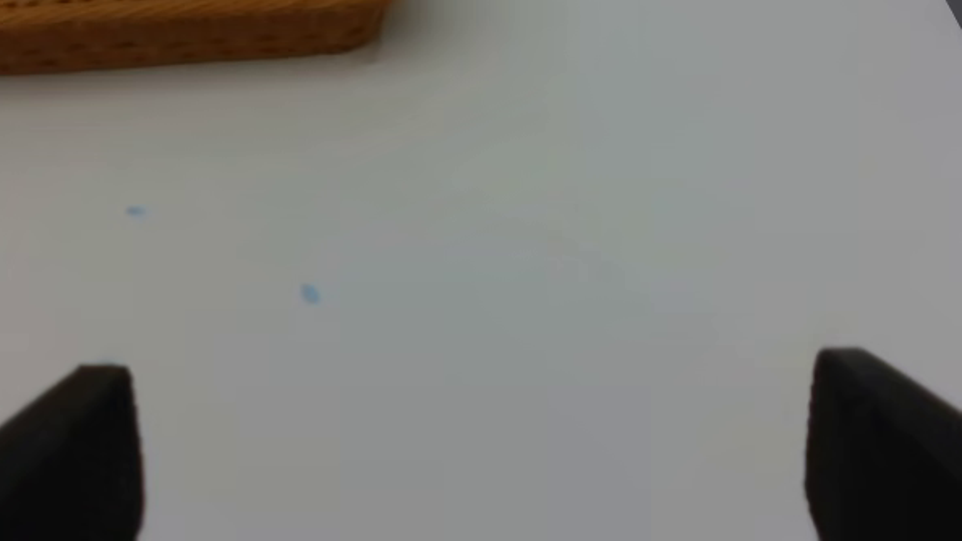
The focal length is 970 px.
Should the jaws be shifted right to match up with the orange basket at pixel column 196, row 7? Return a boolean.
False
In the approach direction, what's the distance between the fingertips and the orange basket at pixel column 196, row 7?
~14.7 in
